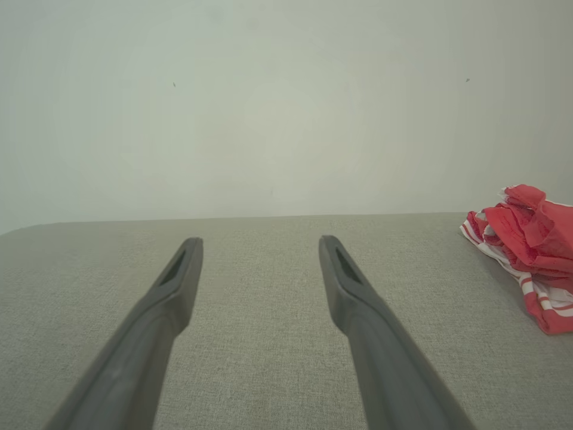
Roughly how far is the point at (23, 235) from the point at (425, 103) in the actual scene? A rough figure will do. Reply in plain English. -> Roughly 0.84 m.
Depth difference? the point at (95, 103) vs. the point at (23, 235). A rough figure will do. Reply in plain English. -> The point at (95, 103) is 0.11 m farther back.
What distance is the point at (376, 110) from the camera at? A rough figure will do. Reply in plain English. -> 0.60 m from the camera.
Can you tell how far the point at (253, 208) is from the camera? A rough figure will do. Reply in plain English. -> Maybe 0.70 m.
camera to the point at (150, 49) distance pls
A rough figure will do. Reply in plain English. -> Maybe 0.61 m.
